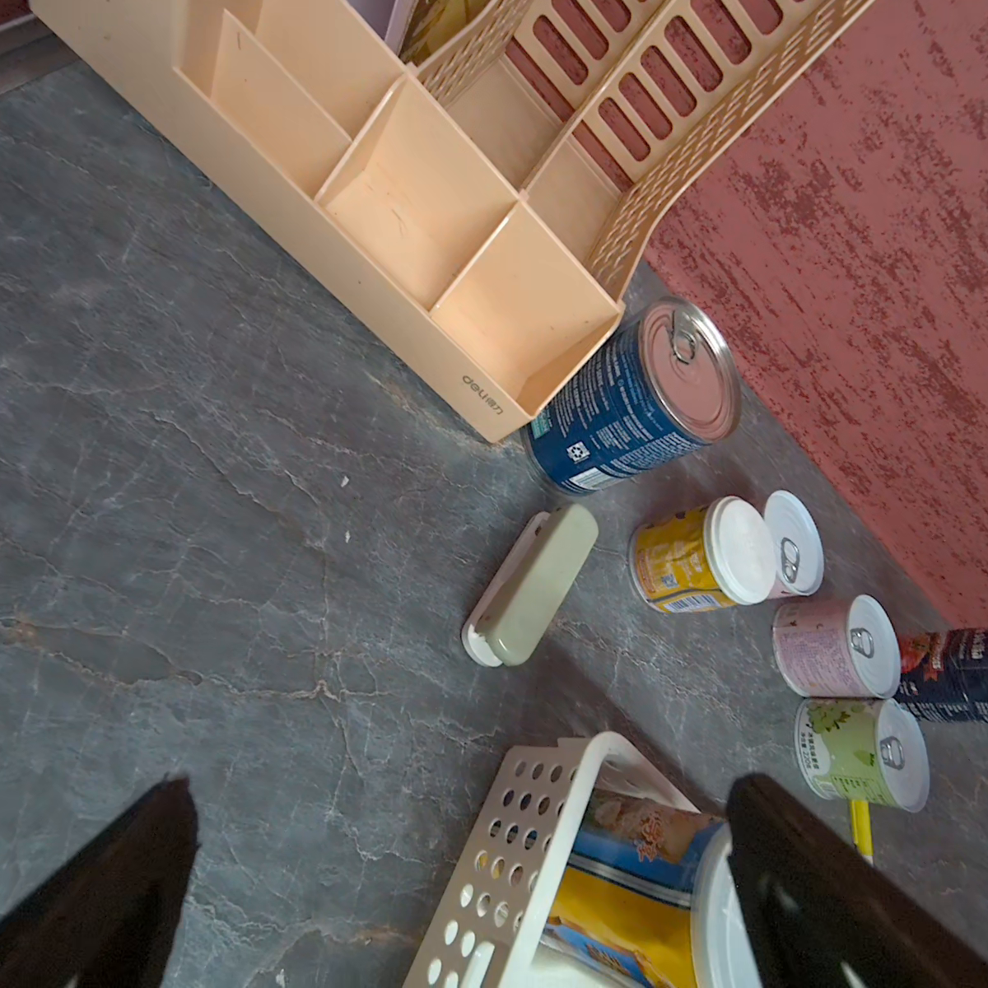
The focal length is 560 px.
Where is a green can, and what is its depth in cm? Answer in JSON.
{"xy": [859, 738], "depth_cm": 42.1}
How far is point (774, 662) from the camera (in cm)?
47.2
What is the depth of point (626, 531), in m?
0.419
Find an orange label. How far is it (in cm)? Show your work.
Position in the image: (678, 584)
Endpoints: (635, 578), (707, 558)
Apparent size = √((707 − 635)² + (578 − 558)²) = 75 px
True size ≈ 5.3 cm
Depth = focal length × true size ÷ apparent size = 560 × 5.3 ÷ 75 = 39.6 cm
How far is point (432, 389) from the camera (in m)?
0.355
